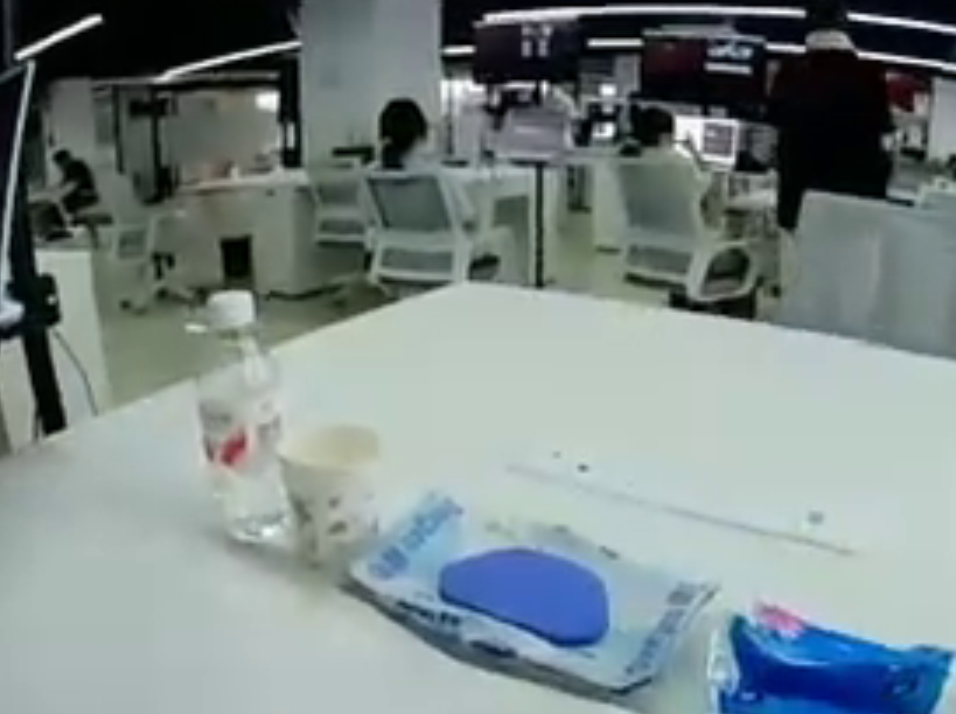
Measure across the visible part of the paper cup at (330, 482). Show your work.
Physical span ≈ 9.0 cm
Endpoints: (330, 428), (330, 561)
Span in pixels = 561 - 428 = 133 px
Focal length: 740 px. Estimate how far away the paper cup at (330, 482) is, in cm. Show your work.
Distance = focal length · physical span / span in pixels = 740 · 9.0 / 133 = 50.1 cm
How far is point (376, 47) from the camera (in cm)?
517.8
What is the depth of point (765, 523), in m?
0.53
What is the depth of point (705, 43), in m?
3.03
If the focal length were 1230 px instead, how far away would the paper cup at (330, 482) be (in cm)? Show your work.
Distance = focal length · physical span / span in pixels = 1230 · 9.0 / 133 = 83.2 cm
